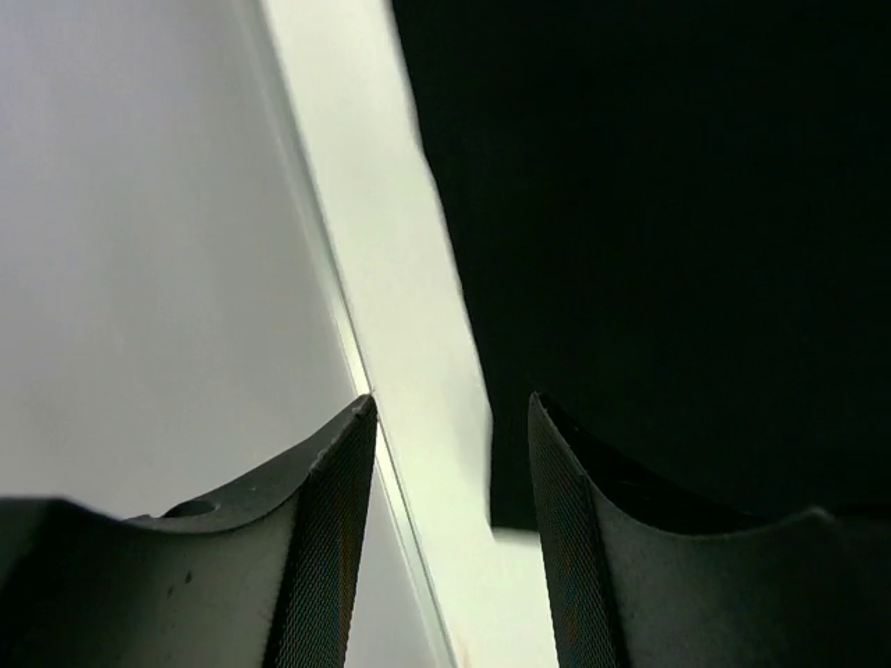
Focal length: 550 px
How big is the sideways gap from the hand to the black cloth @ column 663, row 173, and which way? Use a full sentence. The left/right displacement of the black cloth relative to the tool tip is 6.7 cm to the right.
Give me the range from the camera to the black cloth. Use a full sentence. Seen from the camera, the black cloth lies at a depth of 16.8 cm.
